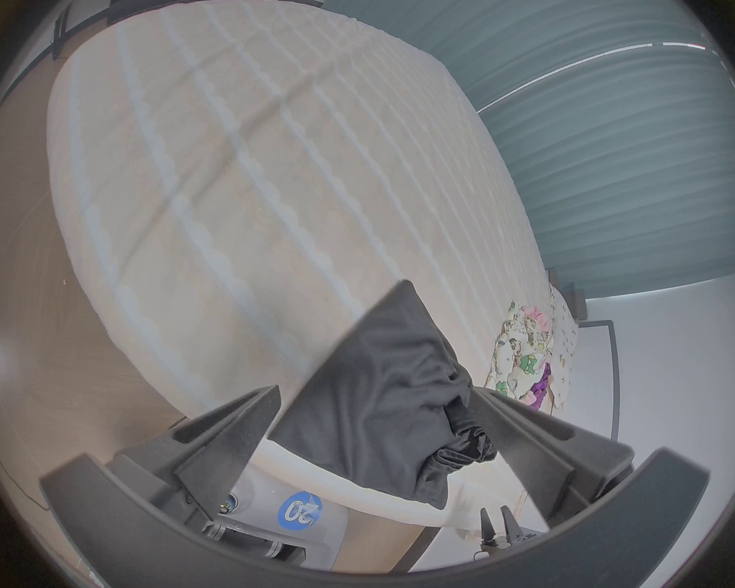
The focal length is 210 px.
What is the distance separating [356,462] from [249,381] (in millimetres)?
131

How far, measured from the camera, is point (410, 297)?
0.24 m

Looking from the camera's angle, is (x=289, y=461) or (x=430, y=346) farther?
(x=430, y=346)

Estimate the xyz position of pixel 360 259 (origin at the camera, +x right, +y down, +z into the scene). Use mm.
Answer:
(-8, -37, 227)

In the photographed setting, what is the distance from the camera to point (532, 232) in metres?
0.99

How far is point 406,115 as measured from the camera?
1.090 feet

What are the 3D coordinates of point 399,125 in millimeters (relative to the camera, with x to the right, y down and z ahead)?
(57, -305, 311)

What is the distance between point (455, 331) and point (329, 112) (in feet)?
1.24

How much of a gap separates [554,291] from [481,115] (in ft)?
4.20

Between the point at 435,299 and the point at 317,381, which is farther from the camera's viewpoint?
the point at 435,299

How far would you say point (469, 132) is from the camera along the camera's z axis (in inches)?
22.67

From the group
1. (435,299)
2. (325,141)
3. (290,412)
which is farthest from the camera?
(435,299)

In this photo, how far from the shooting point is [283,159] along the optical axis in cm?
18.3

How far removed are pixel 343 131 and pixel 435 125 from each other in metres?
0.33

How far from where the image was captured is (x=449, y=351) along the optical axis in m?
0.28

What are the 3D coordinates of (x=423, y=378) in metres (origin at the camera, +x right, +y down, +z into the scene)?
(0.064, 0.098, 0.227)

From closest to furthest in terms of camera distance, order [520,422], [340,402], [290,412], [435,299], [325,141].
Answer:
1. [520,422]
2. [290,412]
3. [340,402]
4. [325,141]
5. [435,299]

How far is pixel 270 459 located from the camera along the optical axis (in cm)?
14.8

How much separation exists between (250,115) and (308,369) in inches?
10.49

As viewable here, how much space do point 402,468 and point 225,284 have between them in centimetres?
26.6

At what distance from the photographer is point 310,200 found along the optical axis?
0.20 meters

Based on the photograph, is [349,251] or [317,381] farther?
[349,251]

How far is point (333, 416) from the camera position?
16.9 cm
